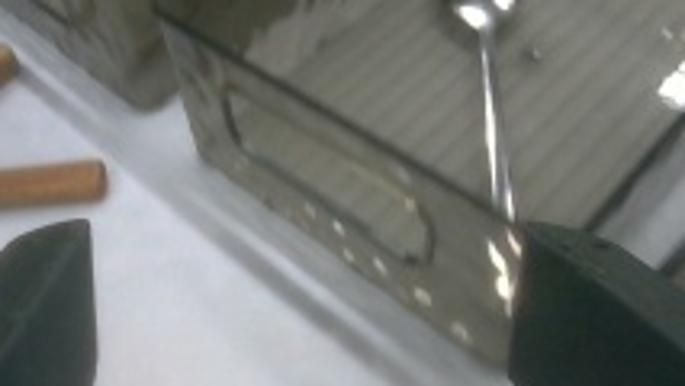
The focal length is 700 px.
Q: Tell me the distance from the viewpoint to pixel 487,207.
A: 17.3cm
Q: hey which is further back, pixel 24,123 or pixel 365,249
A: Pixel 24,123
Q: camera to pixel 46,143 distance pls
A: 29.2cm
Q: How far into the scene is pixel 159,233, counting from the camera?
A: 26.3cm
Q: Depth to pixel 361,268, please.
A: 24.3cm
Q: What's the camera's distance to pixel 484,175?
A: 27.5cm
Q: Can you estimate how far pixel 46,143 is from pixel 361,268?
A: 15.2cm
